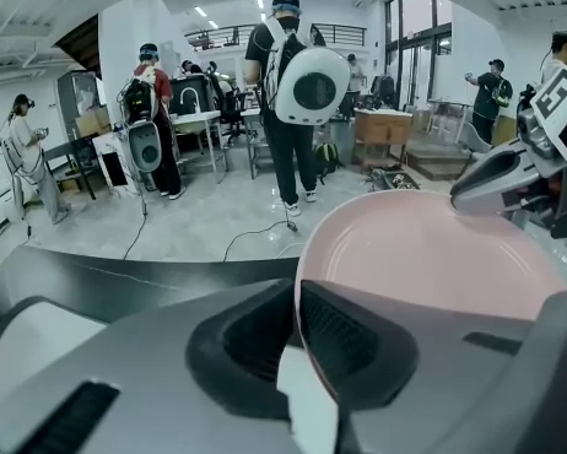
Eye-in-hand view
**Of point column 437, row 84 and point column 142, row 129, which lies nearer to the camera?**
point column 142, row 129

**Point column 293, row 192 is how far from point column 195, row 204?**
1.00 meters

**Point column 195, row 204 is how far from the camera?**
1.72 meters

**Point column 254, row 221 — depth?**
1.48 meters

